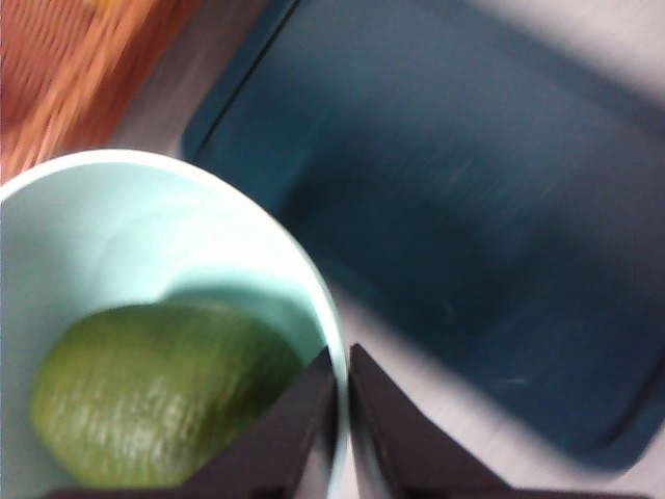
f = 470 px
The camera sees the avocado seen at (161, 390) at a depth of twelve centimetres.
Measured in 3D, the distance from pixel (606, 339) to the avocado seen at (161, 390) is nineteen centimetres.
Pixel (640, 230) lies at a distance from pixel (379, 251) of about twelve centimetres.
Pixel (640, 230) is at a depth of twenty-one centimetres.
